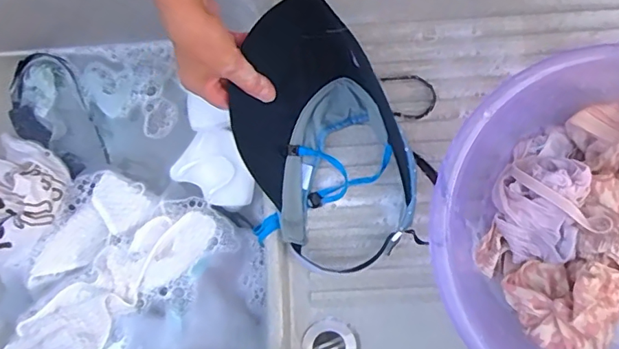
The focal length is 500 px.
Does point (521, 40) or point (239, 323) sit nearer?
point (521, 40)

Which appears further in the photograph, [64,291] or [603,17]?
[64,291]

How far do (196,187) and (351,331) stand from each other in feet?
0.89

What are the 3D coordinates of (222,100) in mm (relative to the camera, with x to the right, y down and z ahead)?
(-82, -73, 504)

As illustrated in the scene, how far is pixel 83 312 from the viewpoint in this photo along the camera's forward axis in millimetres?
650

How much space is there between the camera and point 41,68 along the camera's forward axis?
725 millimetres

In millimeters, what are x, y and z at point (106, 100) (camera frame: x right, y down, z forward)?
(-265, -100, 700)

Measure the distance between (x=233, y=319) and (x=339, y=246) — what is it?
0.18 meters

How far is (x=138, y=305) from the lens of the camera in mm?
650

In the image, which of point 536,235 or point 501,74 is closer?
point 536,235

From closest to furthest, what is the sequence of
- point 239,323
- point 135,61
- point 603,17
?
point 603,17
point 239,323
point 135,61

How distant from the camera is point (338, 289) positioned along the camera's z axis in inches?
21.24

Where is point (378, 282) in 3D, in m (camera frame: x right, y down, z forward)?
(0.076, 0.115, 0.533)

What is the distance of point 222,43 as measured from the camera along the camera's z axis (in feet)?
1.48

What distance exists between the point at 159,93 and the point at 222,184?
15.3 centimetres

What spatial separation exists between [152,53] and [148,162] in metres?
0.15

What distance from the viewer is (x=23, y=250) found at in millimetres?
684

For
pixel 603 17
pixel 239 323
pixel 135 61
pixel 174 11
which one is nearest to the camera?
pixel 174 11

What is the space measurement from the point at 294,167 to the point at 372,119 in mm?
97

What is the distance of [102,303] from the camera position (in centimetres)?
64.6

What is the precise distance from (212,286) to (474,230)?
0.33 metres

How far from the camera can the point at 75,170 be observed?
702mm

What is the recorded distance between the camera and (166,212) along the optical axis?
0.66m
